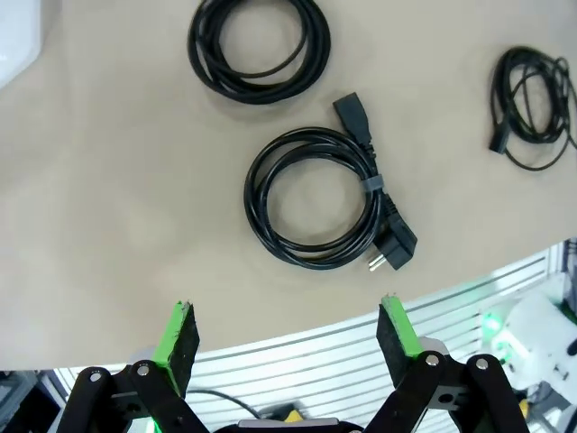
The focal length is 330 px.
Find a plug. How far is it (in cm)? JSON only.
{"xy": [395, 244], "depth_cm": 28.1}
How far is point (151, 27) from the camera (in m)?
0.251
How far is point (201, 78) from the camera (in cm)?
24.6
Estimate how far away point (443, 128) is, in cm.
29.3
